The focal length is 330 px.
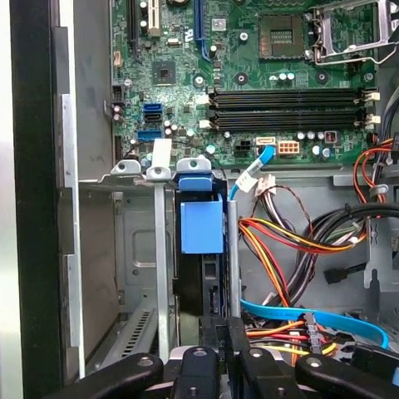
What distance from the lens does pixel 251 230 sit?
12.26 inches

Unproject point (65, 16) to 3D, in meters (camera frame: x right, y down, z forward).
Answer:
(-0.064, -0.088, 0.157)

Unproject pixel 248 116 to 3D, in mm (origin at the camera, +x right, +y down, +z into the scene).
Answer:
(45, -76, 302)

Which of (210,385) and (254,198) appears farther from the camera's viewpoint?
(254,198)

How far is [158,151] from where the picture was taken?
248 mm

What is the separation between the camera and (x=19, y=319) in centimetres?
15.1

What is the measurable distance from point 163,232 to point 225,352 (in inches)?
2.58

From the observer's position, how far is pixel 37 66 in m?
0.15

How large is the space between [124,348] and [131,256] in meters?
0.11

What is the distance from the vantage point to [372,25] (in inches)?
11.96

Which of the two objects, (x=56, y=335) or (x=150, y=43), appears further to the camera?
(x=150, y=43)

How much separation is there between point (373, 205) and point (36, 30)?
250mm

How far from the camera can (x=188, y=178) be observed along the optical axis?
0.16 metres

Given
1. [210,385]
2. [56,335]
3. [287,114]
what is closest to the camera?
[210,385]

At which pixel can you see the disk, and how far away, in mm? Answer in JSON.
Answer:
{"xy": [202, 225], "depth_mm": 167}

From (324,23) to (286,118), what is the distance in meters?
0.10

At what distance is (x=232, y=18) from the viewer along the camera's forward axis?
12.11 inches

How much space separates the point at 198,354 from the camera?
11.1 cm
